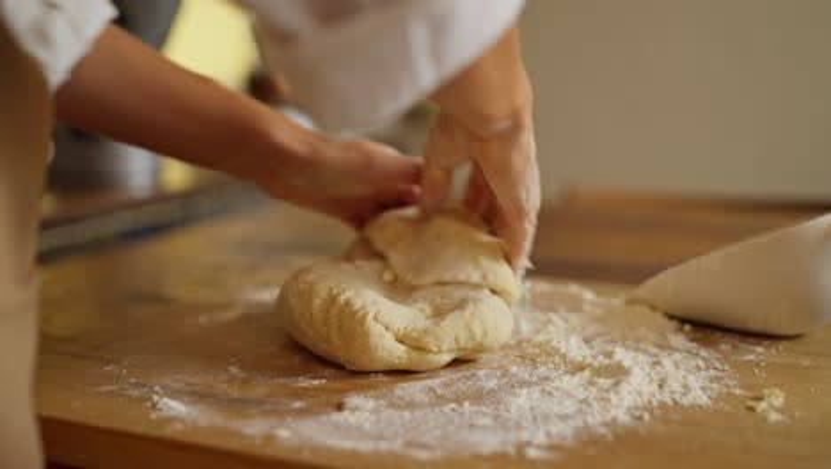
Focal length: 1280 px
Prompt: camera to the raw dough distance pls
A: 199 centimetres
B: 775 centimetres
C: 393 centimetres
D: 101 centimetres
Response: D

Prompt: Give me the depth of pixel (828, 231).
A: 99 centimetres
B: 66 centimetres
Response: A

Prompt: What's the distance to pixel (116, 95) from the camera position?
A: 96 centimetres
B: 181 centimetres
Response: A

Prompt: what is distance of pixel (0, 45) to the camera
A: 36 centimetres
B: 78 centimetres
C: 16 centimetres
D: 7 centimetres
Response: B

